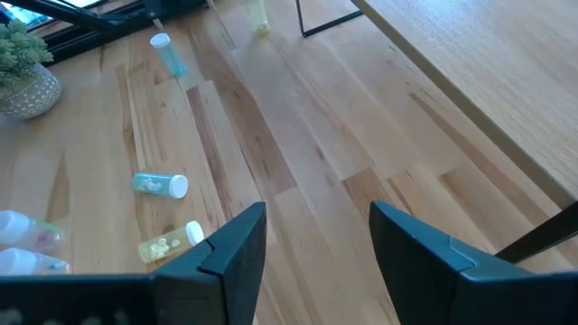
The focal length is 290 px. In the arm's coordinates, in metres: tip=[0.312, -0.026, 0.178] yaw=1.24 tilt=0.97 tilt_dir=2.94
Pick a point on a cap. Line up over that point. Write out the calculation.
Cap: pixel (179, 181)
Going straight down, the gripper lands at: (345, 299)
Offset right in the picture ≈ -0.177 m
Offset up in the picture ≈ 0.123 m
Picture right, in the arm's axes = (cos(yaw), sin(yaw)) = (cos(1.24), sin(1.24)) = (0.325, 0.946)
Picture up, in the arm's axes = (-sin(yaw), cos(yaw)) = (-0.946, 0.325)
Move = offset right × picture right + offset up × picture up = -0.177 × (0.325, 0.946) + 0.123 × (-0.946, 0.325) = (-0.174, -0.127) m
Goal = tip + move = (0.312, -0.026) + (-0.174, -0.127) = (0.138, -0.153) m
Length of the move = √((-0.174)² + (-0.127)²) = 0.215 m
Lined up before moving (within 0.02 m)? 0.215 ≥ 0.02, so no
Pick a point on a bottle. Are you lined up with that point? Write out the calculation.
Bottle: pixel (177, 240)
Going straight down, the gripper lands at: (345, 299)
Offset right in the picture ≈ -0.171 m
Offset up in the picture ≈ 0.059 m
Picture right, in the arm's axes = (cos(yaw), sin(yaw)) = (cos(1.24), sin(1.24)) = (0.325, 0.946)
Picture up, in the arm's axes = (-sin(yaw), cos(yaw)) = (-0.946, 0.325)
Move = offset right × picture right + offset up × picture up = -0.171 × (0.325, 0.946) + 0.059 × (-0.946, 0.325) = (-0.111, -0.143) m
Goal = tip + move = (0.312, -0.026) + (-0.111, -0.143) = (0.201, -0.169) m
Length of the move = √((-0.111)² + (-0.143)²) = 0.181 m
Lined up (within 0.02 m)? 0.181 ≥ 0.02, so no
